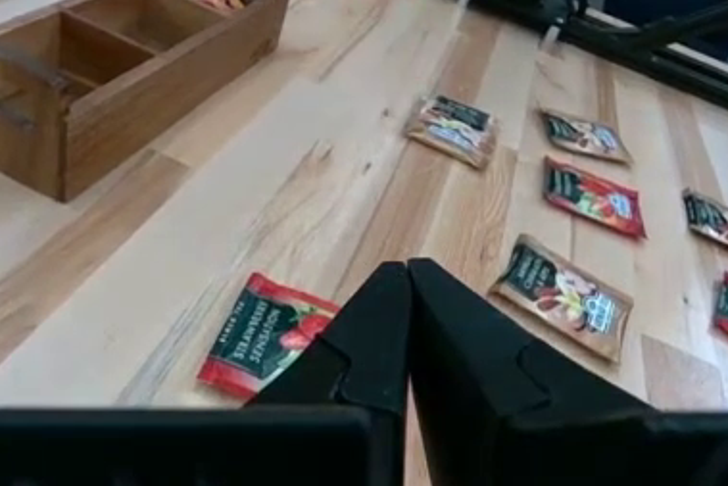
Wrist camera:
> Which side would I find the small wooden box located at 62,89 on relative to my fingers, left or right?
left
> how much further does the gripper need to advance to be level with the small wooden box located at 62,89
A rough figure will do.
0.17 meters
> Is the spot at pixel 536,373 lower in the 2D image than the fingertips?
yes
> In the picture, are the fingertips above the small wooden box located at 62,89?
no
